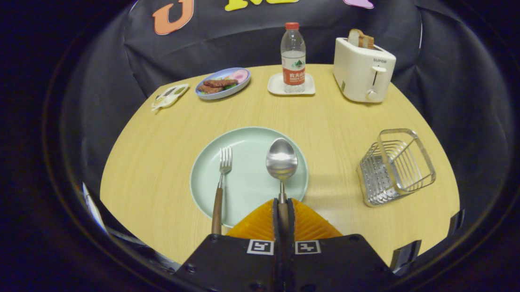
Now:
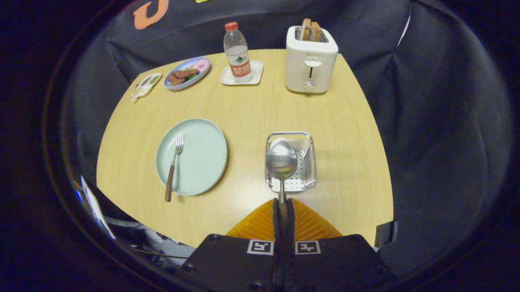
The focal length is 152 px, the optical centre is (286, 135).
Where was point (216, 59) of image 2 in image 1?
[256, 71]
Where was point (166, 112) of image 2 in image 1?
[200, 122]
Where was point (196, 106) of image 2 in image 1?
[244, 117]
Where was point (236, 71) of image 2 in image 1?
[293, 77]
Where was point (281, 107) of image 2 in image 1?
[347, 117]
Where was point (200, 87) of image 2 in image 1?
[243, 97]
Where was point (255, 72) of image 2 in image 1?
[305, 83]
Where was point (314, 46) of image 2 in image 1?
[375, 53]
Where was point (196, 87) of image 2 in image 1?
[236, 97]
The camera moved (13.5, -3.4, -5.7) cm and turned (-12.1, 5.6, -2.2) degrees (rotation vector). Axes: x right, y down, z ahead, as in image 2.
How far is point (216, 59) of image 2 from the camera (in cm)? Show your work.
In image 1: (256, 71)
Lens distortion: too large to triangulate
Depth: about 54.0 cm
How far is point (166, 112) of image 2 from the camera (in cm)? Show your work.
In image 1: (200, 122)
Lens distortion: too large to triangulate
Depth: about 38.5 cm
